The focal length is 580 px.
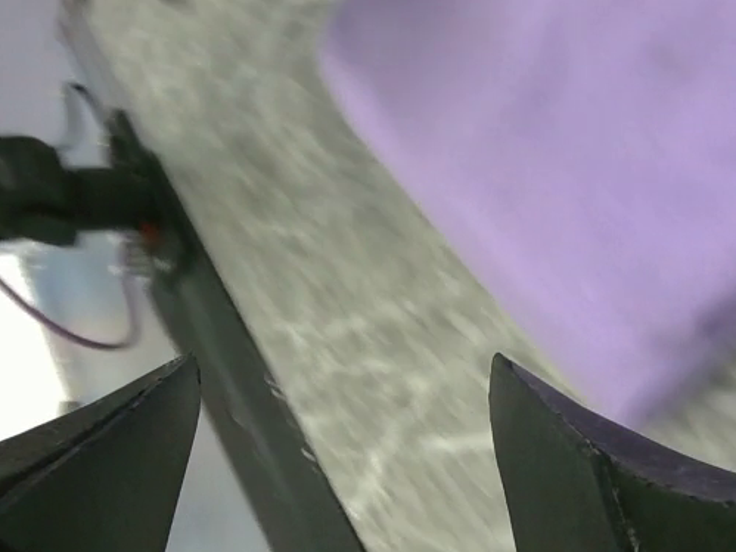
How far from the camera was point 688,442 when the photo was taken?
0.726 feet

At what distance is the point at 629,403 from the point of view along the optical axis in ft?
0.717

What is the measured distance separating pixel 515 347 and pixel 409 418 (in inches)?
3.58

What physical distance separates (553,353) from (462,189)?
8.1cm

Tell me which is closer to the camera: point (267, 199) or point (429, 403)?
point (429, 403)

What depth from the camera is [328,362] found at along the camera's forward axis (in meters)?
0.389

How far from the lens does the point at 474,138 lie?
0.249m

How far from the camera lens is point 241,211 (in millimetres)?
449

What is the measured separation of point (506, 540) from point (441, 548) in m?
0.051

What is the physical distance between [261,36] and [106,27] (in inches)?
11.85

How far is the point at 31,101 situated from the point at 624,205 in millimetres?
793

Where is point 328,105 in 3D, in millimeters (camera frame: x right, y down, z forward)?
(-24, -103, 355)

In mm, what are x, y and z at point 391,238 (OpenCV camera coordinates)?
(13, -21, 329)

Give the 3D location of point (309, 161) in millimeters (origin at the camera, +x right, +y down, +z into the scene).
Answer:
(-38, -74, 377)

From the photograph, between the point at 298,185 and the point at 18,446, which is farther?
the point at 298,185

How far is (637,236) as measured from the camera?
0.663ft

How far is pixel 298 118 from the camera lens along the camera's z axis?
0.379m

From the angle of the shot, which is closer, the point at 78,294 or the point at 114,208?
the point at 114,208

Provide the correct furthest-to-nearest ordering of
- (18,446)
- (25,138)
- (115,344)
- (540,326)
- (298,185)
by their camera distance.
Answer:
(115,344) > (25,138) > (298,185) > (540,326) > (18,446)

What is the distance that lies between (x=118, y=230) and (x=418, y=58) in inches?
15.32

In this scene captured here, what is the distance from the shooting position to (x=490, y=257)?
0.839 feet

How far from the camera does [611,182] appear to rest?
0.207m

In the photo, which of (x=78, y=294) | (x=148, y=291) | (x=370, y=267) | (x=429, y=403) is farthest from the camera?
(x=78, y=294)
